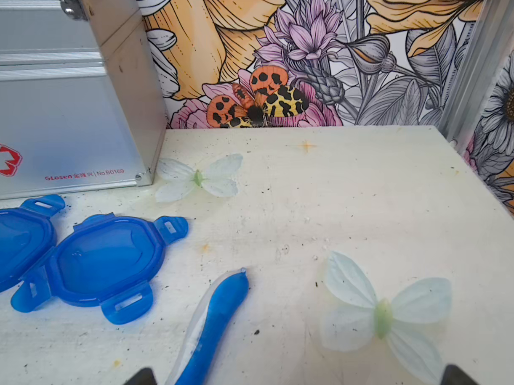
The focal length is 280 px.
depth to the blue toothbrush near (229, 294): 21.3 cm
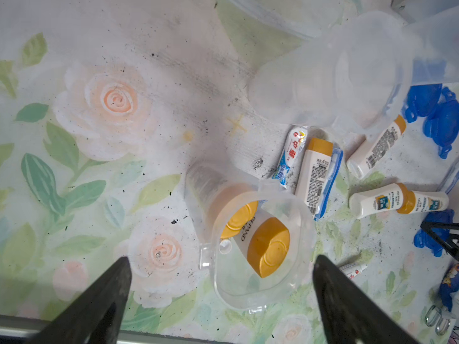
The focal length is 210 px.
depth to the bottle near (362, 161): 31.9 cm
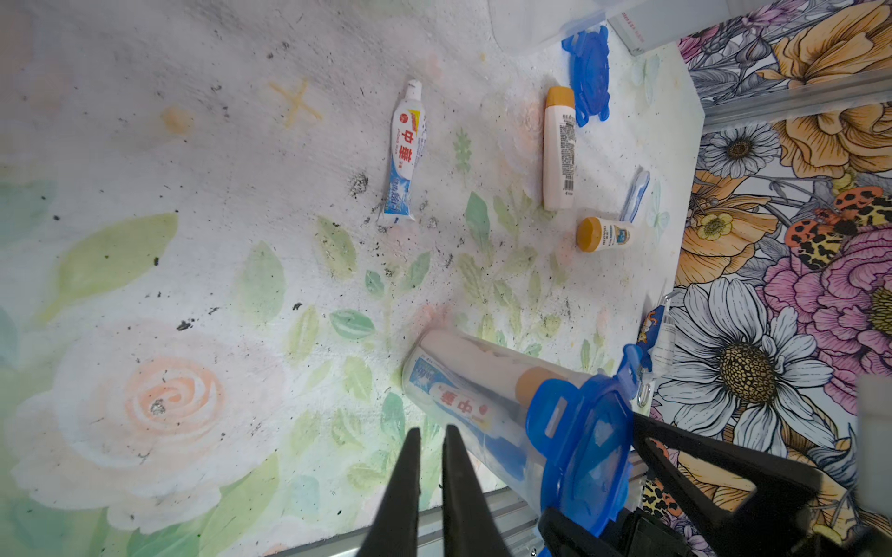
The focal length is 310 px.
depth to the blue lid near (583, 436): 15.9 cm
